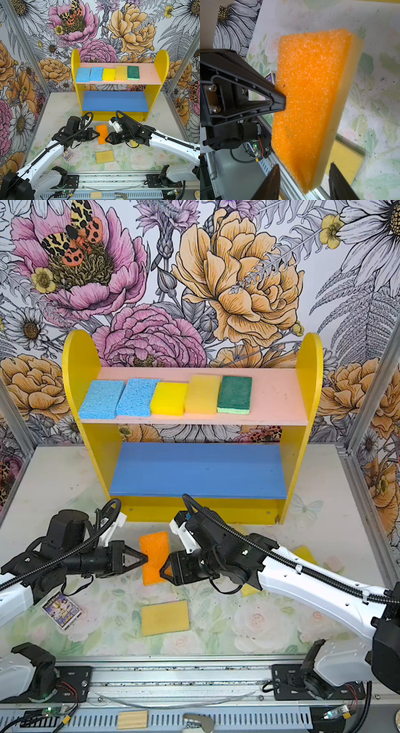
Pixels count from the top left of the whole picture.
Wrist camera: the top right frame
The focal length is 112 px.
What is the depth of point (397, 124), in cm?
18.6
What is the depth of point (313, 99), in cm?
7.7
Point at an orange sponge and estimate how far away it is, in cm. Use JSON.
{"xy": [311, 96], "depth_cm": 8.2}
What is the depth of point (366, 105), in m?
0.21
